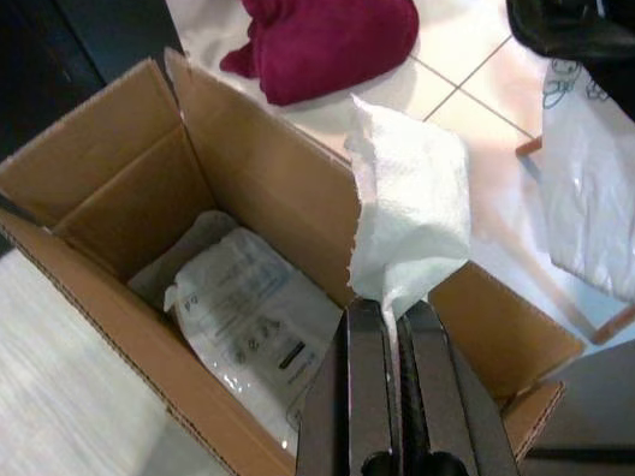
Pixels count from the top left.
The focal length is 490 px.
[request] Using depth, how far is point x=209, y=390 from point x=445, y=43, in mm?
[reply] Straight line: 849 millimeters.
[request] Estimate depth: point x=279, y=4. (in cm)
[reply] The depth is 84.2 centimeters.
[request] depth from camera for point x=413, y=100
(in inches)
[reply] That's 36.6 inches.
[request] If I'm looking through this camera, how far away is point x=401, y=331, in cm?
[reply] Approximately 9.1 centimeters.
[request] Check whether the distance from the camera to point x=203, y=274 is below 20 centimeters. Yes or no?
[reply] no
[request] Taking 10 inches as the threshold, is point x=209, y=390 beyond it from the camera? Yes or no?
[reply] yes
